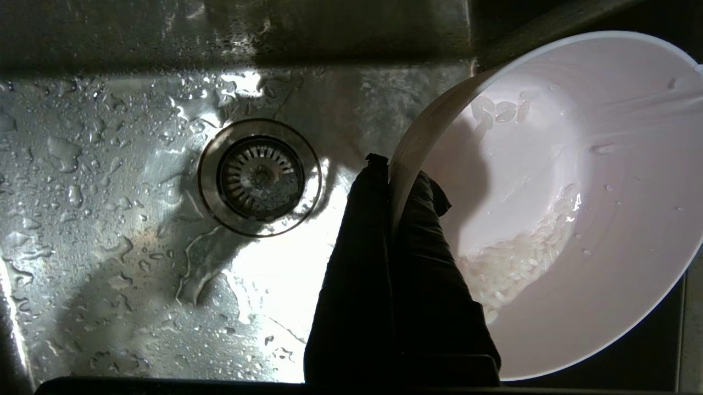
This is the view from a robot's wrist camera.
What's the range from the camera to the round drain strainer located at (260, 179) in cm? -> 34.2cm
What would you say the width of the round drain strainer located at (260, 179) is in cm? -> 11.2cm
